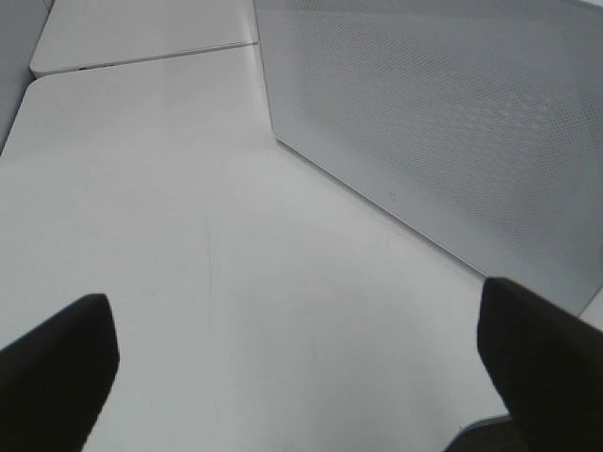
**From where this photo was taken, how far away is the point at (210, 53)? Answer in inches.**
Along the camera's viewing axis, the point at (210, 53) is 27.4 inches out.

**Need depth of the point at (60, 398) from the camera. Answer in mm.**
From the lens, the point at (60, 398) is about 95 millimetres away.

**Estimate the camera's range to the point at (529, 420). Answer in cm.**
The estimated depth of the point at (529, 420) from the camera is 10.1 centimetres.

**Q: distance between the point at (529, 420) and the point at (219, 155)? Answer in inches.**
The straight-line distance between the point at (529, 420) and the point at (219, 155) is 19.0 inches.

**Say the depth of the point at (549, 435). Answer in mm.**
The depth of the point at (549, 435) is 94 millimetres.

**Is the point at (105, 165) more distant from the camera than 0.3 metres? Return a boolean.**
True

